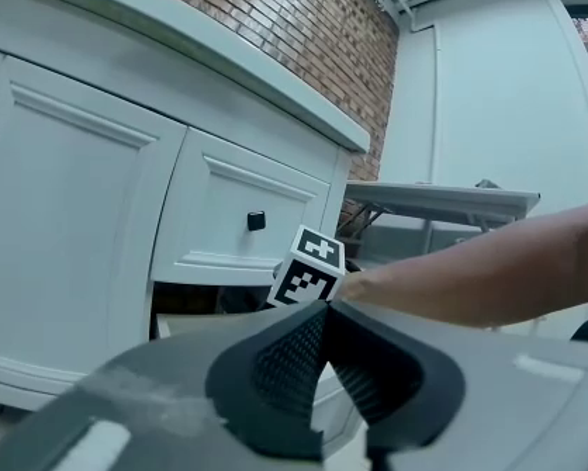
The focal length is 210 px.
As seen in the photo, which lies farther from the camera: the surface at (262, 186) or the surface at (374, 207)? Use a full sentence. Of the surface at (262, 186) and the surface at (374, 207), the more remote from the camera is the surface at (374, 207).
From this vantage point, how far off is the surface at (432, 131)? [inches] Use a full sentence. Along the camera's viewing axis, the surface at (432, 131) is 39.2 in out.
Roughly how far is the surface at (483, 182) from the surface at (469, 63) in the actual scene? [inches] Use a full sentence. The estimated distance from the surface at (469, 63) to the surface at (483, 182) is 44.2 in.
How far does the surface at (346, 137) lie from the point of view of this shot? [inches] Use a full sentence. The distance between the lens and the surface at (346, 137) is 15.1 in.
